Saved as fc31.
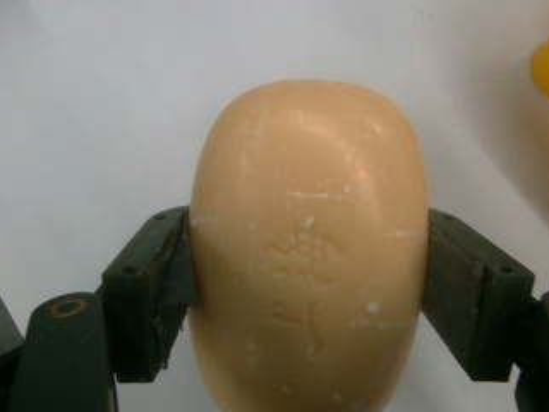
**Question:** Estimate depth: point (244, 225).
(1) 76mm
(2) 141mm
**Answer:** (1) 76mm

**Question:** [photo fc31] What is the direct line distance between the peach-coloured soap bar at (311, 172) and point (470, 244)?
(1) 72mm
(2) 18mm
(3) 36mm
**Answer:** (3) 36mm

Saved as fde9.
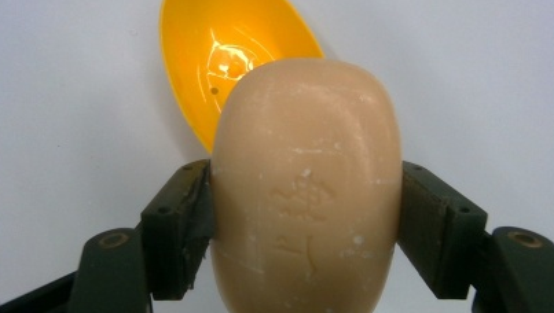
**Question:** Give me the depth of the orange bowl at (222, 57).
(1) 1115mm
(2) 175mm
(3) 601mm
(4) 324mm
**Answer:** (2) 175mm

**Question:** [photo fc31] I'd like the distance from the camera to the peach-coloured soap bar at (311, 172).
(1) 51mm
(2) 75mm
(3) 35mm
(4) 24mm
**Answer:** (2) 75mm

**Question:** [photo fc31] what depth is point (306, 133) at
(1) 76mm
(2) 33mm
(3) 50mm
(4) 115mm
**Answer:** (1) 76mm

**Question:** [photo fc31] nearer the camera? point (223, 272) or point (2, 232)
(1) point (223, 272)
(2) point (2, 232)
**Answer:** (1) point (223, 272)

